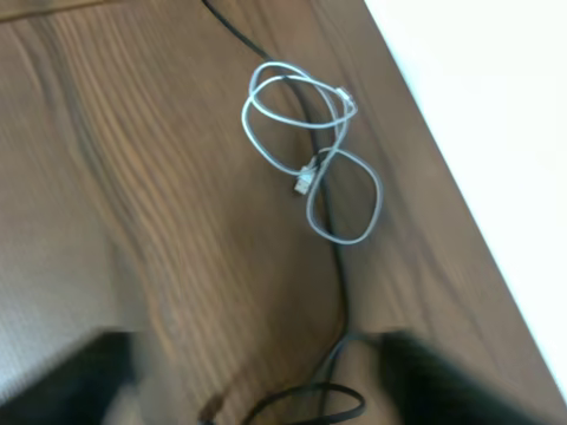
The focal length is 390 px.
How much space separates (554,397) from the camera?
1.455ft

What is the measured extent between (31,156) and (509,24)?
41.2 centimetres

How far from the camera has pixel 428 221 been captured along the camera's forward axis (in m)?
0.419

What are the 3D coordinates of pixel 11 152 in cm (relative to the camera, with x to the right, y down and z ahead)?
(-20.1, -4.4, 26.7)

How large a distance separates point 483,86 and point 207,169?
0.280 metres

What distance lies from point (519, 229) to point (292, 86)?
27.6cm

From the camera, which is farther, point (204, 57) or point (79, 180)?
point (204, 57)

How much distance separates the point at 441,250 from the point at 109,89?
14.14 inches

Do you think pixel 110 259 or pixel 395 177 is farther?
pixel 395 177

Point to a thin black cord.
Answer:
(343, 283)

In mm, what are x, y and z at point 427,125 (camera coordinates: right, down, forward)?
(162, -99, 447)

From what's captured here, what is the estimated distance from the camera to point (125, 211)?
29.3 cm

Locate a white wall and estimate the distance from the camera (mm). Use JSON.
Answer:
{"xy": [538, 141], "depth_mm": 365}

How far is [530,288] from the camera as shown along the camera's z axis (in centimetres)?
42.6

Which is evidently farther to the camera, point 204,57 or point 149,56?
point 204,57

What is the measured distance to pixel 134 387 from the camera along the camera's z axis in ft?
0.890

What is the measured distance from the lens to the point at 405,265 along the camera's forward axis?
0.395 metres

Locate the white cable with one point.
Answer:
(315, 159)

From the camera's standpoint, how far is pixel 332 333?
0.347 meters

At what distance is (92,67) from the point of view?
30.4 cm
